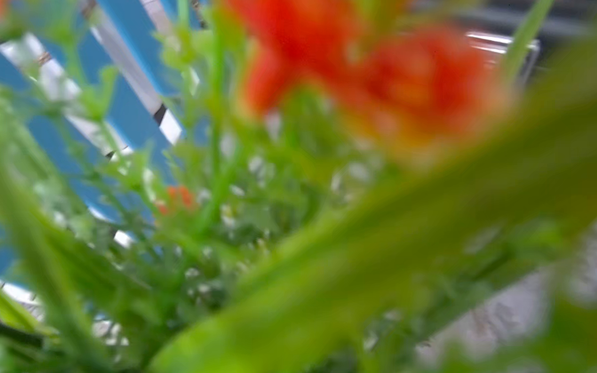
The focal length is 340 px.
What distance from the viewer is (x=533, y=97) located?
0.197ft

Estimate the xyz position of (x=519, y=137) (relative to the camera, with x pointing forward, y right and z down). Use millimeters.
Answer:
(59, 33, -7)

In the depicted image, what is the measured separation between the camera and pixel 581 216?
6.1 centimetres

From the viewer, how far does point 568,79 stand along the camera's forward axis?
0.060 m

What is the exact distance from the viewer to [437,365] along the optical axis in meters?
0.074

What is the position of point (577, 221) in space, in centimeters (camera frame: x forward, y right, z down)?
(6.2, 4.4, 0.6)

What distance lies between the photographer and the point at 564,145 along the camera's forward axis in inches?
2.28

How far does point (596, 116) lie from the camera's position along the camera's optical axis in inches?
2.24

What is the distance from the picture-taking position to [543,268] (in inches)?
3.08

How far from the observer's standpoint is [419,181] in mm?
59

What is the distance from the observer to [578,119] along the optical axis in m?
0.058
